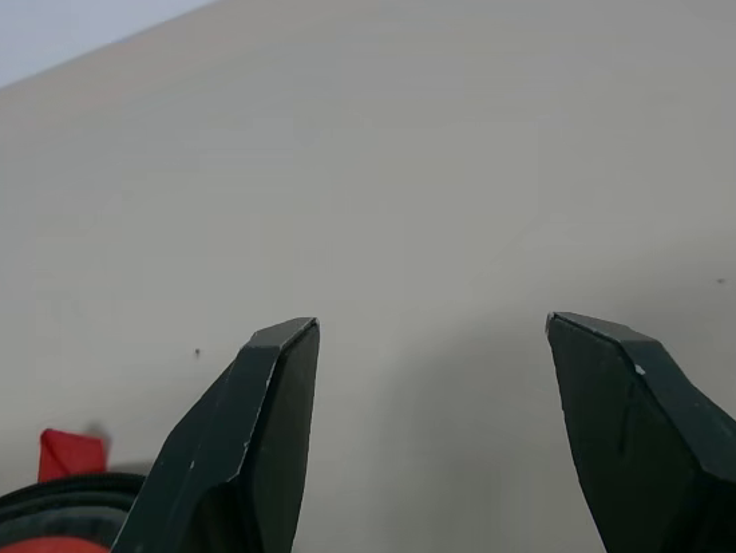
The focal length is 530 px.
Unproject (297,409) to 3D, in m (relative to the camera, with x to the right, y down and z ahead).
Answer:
(-0.011, 0.020, 0.079)

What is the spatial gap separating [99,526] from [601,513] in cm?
15.2

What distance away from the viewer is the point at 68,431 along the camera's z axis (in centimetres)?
21.3

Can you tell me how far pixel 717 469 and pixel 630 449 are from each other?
12 millimetres

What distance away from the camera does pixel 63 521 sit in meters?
0.168

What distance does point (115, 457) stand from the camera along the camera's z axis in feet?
0.648

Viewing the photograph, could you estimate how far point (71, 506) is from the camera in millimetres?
169

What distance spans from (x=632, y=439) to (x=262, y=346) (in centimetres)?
5.3

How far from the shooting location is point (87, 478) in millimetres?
176

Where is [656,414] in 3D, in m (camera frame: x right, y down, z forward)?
(0.036, 0.017, 0.065)

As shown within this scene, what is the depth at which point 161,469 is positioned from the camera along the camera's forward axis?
6.1 centimetres

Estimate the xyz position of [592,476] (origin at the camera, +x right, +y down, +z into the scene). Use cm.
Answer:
(3.5, 3.1, 8.0)

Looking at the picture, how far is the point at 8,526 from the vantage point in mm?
172

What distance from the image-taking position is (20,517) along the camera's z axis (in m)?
0.173

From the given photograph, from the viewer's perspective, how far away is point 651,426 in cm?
6.6
